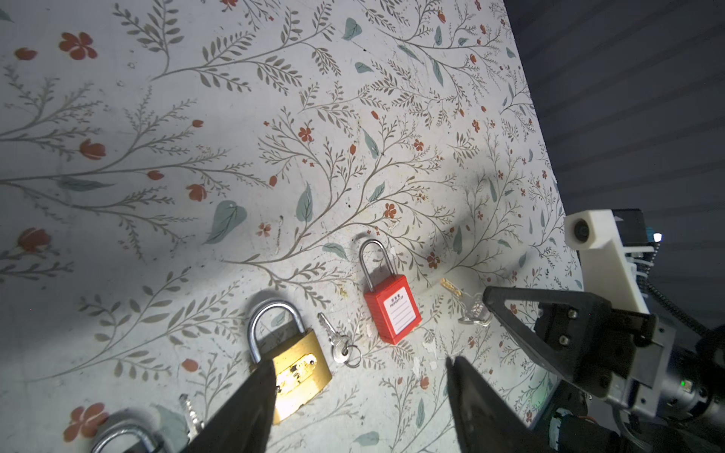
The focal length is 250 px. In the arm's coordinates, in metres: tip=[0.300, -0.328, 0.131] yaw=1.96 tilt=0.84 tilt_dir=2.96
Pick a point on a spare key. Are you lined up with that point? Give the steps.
Spare key: at (337, 341)
Spot straight below the gripper: (279, 330)
Gap right in the picture ≈ 0.048 m
Gap up in the picture ≈ -0.012 m
Picture right, in the arm's axes = (cos(yaw), sin(yaw)) = (cos(1.96), sin(1.96)) = (-0.379, 0.925)
Picture up, in the arm's axes = (-sin(yaw), cos(yaw)) = (-0.925, -0.379)
Move = gap right × picture right + gap up × picture up = 0.048 × (-0.379, 0.925) + (-0.012) × (-0.925, -0.379) = (-0.007, 0.049) m
New position = tip + move = (0.300, -0.328) + (-0.007, 0.049) = (0.293, -0.279) m
Length of the move = √((-0.007)² + 0.049²) = 0.049 m
Lined up (within 0.02 m)? 0.049 ≥ 0.02, so no
